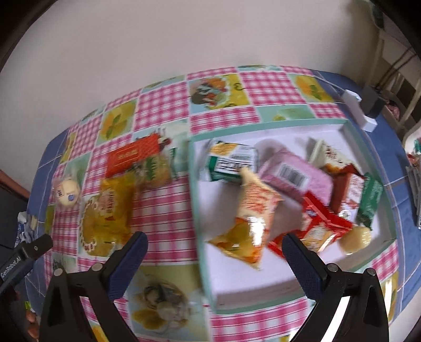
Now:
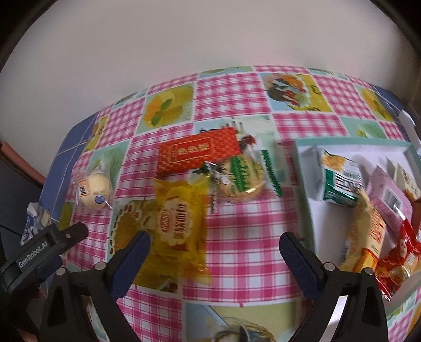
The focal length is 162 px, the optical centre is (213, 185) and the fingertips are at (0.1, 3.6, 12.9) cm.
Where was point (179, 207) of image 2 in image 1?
[110, 193]
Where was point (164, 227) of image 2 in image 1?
[102, 207]
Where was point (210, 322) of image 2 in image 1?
[139, 280]
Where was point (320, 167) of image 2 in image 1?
[207, 155]
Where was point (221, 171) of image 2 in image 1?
[140, 168]
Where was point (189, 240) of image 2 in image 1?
[115, 215]
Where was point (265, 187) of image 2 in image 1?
[171, 176]
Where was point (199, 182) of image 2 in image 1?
[127, 177]
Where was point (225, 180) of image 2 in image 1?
[141, 174]
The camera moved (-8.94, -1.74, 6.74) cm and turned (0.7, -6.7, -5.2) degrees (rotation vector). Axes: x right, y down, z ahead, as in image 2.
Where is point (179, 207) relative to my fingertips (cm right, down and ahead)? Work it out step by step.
Match in image 1: (110, 193)
Lens distortion: too large to triangulate
Estimated depth ≈ 13.8 cm
Right of the camera = (x - centre x) * depth / focal length = (179 - 213) * 13.8 / 162 = -2.9 cm
Down from the camera = (y - centre y) * depth / focal length = (207 - 185) * 13.8 / 162 = 1.9 cm
Offset = (right, down, depth) - fingertips = (-2.9, 1.9, 13.8) - (0.1, 3.6, 12.9) = (-3.0, -1.7, 0.9) cm
Would the fingertips close on that exact spot? maybe
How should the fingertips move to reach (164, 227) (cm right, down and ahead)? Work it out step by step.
Match in image 1: (102, 207)
Lens distortion: too large to triangulate
Estimated depth ≈ 13.0 cm
Right of the camera ≈ -4.1 cm
Down from the camera ≈ 3.6 cm
Offset = (right, down, depth) - fingertips = (-4.1, 3.6, 13.0) - (0.1, 3.6, 12.9) = (-4.2, 0.0, 0.1) cm
Would the fingertips close on that exact spot? maybe
